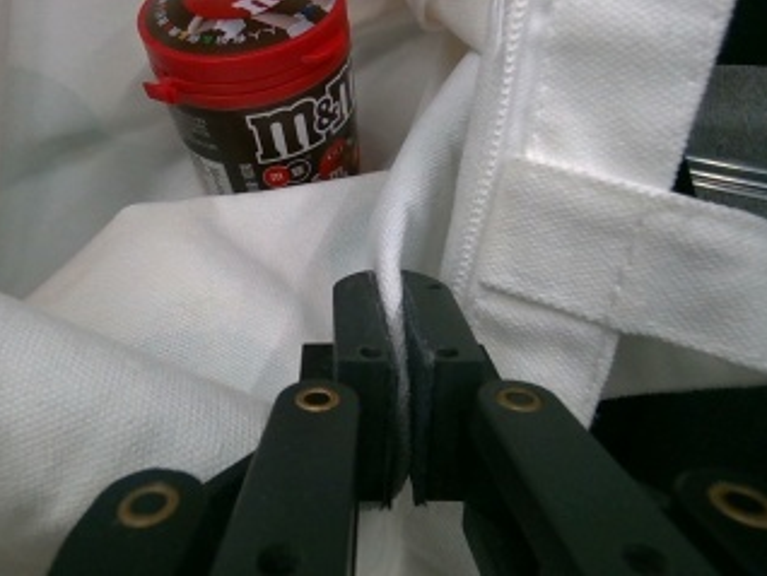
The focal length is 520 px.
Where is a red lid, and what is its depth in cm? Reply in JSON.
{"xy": [237, 61], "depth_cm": 14.1}
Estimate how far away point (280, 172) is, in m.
0.174
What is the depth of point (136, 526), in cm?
5.4
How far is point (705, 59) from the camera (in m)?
0.082
